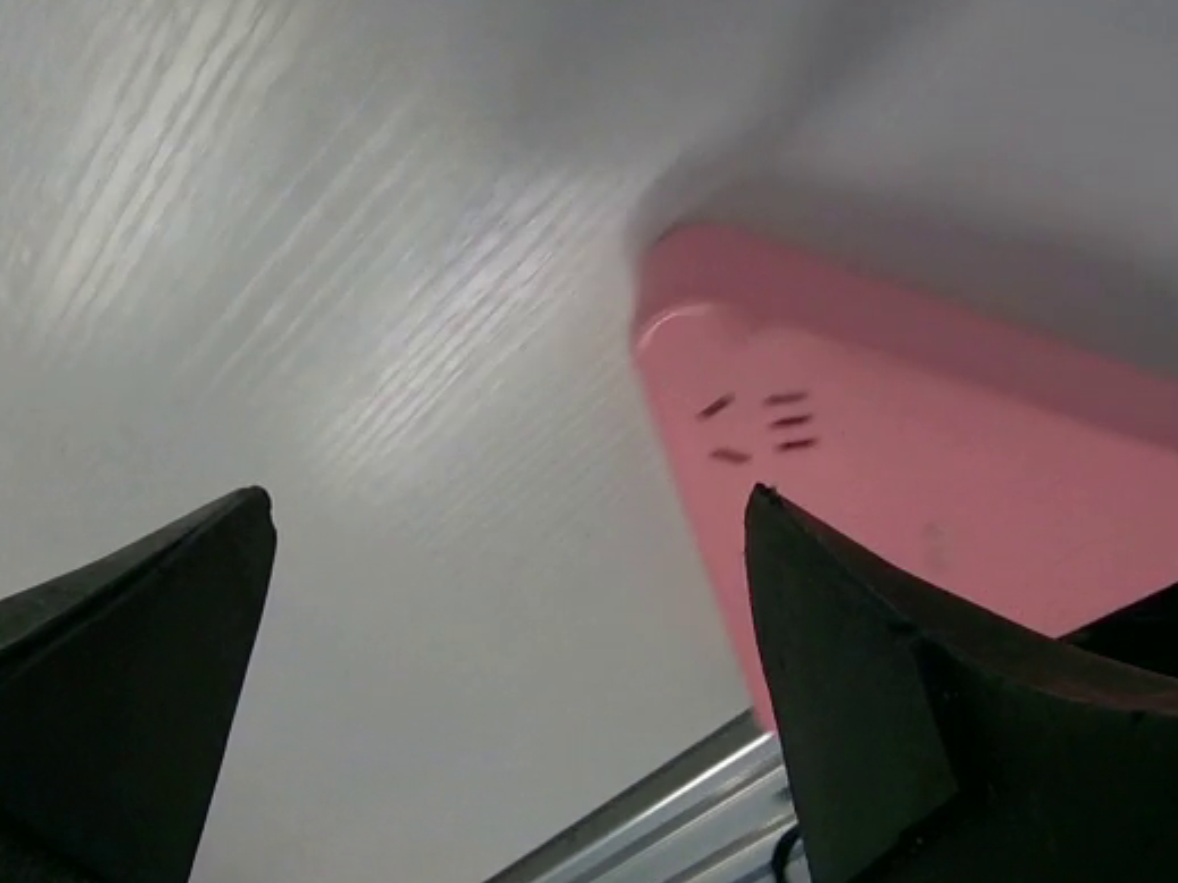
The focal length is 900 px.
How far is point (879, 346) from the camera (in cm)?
17.3
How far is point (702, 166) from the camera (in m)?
0.189
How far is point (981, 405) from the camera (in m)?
0.175
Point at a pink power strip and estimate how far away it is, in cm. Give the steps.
Location: (1049, 480)
Edge pixels: (680, 488), (1111, 361)
Span in the image = sqrt((1111 - 680)^2 + (488 - 361)^2) = 449 px
Real span: about 9.2 cm
Depth = focal length * real span / span in the image = 900 * 9.2 / 449 = 18.4 cm
